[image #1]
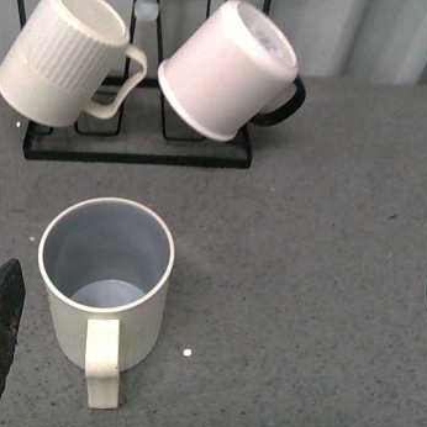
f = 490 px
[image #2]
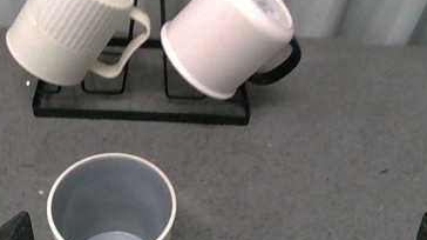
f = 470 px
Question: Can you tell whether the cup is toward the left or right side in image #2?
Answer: left

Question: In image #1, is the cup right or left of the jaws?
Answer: left

